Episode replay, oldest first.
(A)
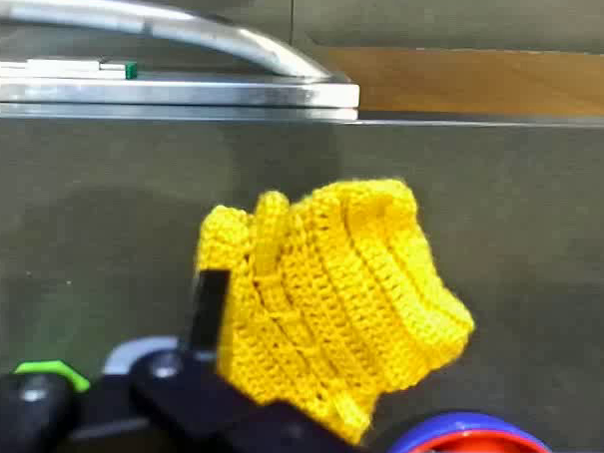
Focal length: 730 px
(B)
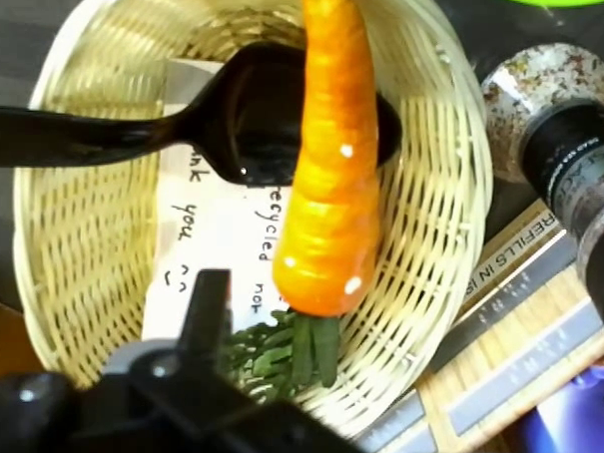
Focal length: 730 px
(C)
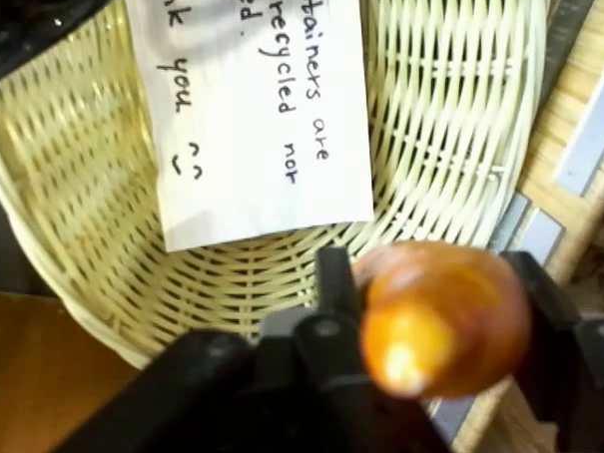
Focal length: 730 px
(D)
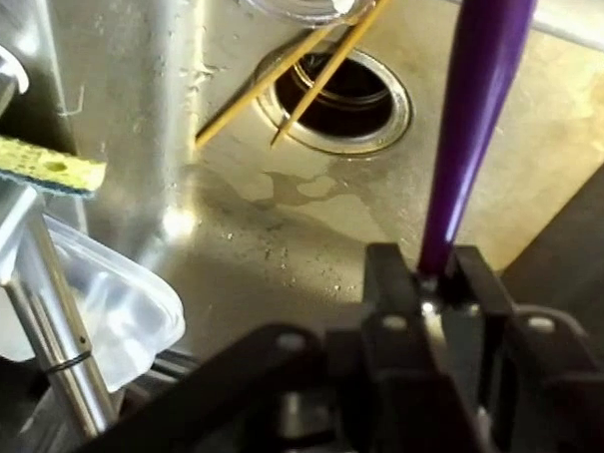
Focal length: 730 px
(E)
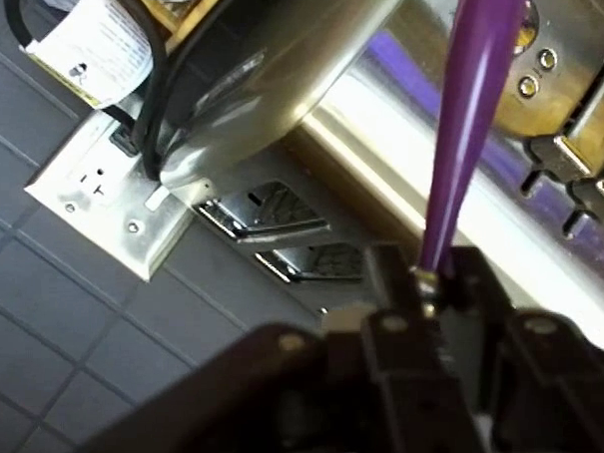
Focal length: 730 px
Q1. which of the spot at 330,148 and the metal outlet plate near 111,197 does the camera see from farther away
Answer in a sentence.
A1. That's the metal outlet plate near 111,197.

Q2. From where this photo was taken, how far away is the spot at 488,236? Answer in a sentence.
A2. That's 36.9 cm.

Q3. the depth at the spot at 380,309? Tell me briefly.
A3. Depth: 13.6 cm.

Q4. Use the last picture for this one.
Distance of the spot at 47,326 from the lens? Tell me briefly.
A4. Looks like 53.8 cm.

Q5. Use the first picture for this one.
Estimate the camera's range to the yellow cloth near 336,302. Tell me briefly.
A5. Approximately 44.1 cm.

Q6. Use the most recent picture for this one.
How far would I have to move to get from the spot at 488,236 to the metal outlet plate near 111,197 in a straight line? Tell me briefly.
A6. 30.9 cm

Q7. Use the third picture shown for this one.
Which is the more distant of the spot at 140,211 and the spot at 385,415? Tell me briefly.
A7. The spot at 140,211, by depth.

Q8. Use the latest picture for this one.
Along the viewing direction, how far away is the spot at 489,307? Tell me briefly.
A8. Roughly 14.4 cm.

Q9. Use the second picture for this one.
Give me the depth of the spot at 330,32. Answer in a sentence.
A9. It's roughly 21.6 cm from the lens.

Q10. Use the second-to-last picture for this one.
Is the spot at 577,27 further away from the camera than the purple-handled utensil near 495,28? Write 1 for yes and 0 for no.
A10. 1

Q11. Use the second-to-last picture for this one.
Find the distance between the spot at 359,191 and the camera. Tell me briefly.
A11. Roughly 61.8 cm from the viewpoint.

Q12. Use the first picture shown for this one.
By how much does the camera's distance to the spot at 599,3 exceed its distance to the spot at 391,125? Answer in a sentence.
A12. That's about 82.1 cm.

